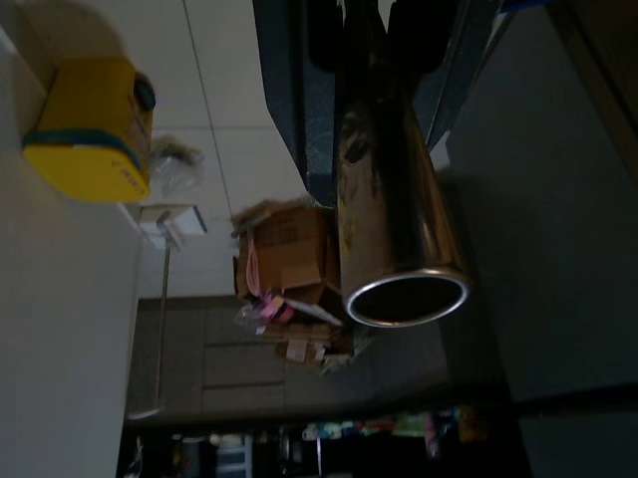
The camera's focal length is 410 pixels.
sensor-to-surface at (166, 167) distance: 48.9 inches.
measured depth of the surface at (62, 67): 36.1 inches.
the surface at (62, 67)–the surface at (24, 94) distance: 4.0 inches.
